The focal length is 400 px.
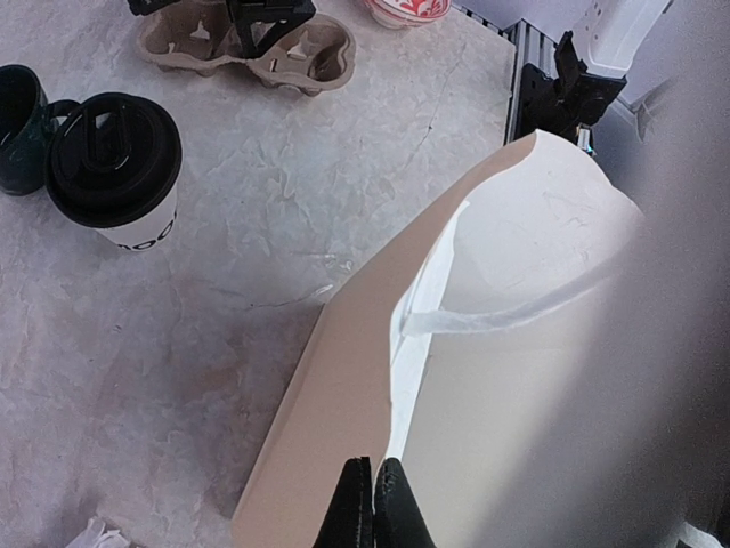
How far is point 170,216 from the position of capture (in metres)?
0.274

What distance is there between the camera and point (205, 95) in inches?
13.46

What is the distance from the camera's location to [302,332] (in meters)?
0.333

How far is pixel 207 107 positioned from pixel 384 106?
185 millimetres

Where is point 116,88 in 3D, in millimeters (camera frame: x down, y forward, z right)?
(-181, 312, -243)

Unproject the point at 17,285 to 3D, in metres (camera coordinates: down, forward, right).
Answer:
(0.010, 0.253, -0.297)

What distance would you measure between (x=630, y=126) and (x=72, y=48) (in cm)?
83.5

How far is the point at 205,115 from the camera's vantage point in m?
0.339

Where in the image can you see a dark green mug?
(17, 126)

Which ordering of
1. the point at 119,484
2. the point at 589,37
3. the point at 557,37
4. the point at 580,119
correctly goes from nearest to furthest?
the point at 119,484, the point at 589,37, the point at 580,119, the point at 557,37

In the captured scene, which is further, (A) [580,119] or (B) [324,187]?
(A) [580,119]

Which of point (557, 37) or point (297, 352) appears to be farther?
point (557, 37)

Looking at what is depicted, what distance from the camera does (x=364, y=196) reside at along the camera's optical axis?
37.7cm

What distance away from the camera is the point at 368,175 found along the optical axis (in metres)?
0.383

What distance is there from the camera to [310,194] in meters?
0.360

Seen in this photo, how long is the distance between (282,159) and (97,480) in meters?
0.327

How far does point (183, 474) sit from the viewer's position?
0.276 m

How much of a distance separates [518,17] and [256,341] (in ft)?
2.078
